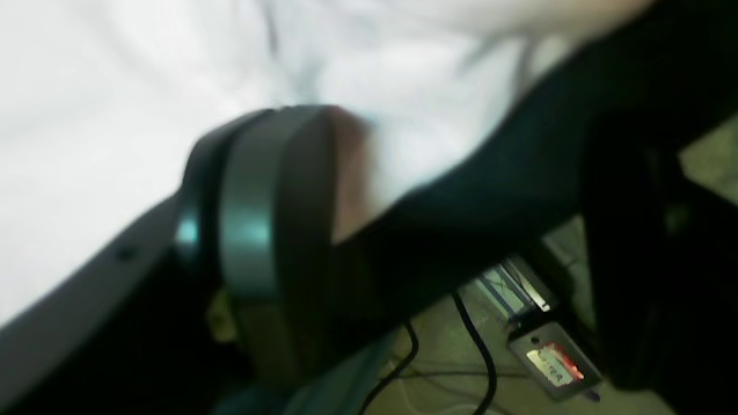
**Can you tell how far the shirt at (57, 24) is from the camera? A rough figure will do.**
13 centimeters or so.

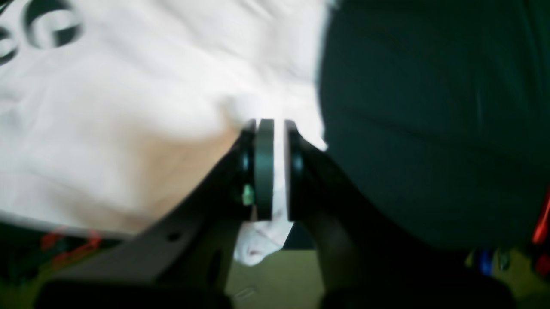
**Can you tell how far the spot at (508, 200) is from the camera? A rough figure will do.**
23 centimeters or so.

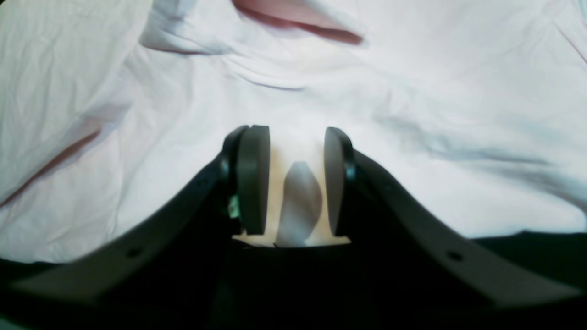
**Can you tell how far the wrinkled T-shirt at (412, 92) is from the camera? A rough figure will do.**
15 centimeters or so.

